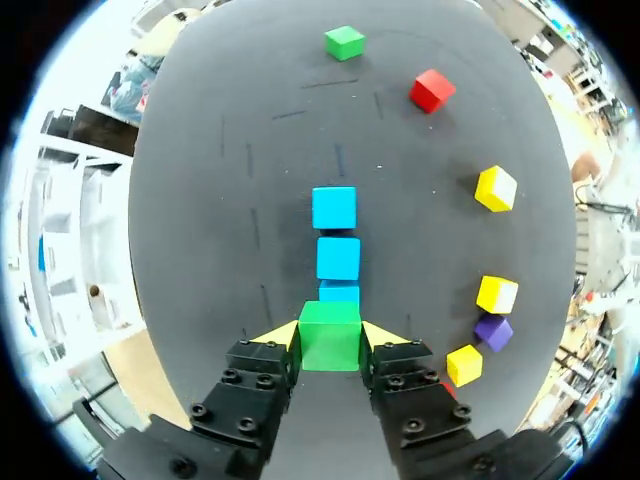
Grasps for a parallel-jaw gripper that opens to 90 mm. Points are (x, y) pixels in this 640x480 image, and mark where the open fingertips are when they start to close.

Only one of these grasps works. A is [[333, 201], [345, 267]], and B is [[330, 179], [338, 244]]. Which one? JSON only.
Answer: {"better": "B", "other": "finger_hits_object"}

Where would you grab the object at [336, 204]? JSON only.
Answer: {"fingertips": [[304, 211], [367, 210]]}

